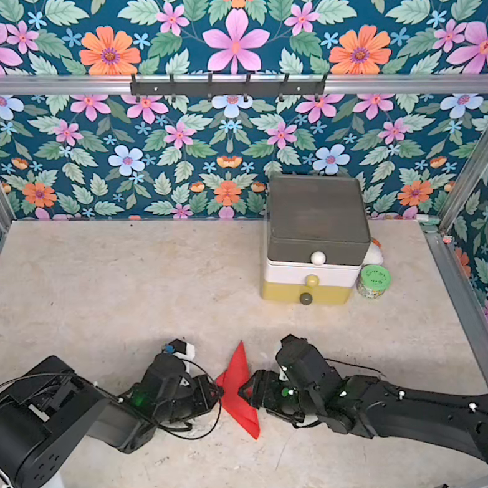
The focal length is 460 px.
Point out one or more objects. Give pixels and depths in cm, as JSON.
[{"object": "small three-drawer cabinet", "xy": [317, 235], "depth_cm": 91.8}, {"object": "white orange object behind cabinet", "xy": [375, 254], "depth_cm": 109.5}, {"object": "black hook rail", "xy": [171, 87], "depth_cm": 94.6}, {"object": "green lidded jar", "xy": [374, 280], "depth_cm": 104.5}]
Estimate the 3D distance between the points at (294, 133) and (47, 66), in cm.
55.6
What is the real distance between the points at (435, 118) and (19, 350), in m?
1.060
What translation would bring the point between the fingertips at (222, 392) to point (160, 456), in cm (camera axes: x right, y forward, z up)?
-11.8, -7.3, -9.7
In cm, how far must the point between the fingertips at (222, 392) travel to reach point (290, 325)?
22.7
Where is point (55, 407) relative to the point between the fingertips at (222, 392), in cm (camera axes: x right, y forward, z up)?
-21.4, -38.0, 9.0
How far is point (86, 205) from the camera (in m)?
1.231
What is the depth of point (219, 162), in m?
1.134
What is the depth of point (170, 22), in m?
0.864
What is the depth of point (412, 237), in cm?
119.1
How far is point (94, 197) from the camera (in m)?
1.208
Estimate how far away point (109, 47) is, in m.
0.903
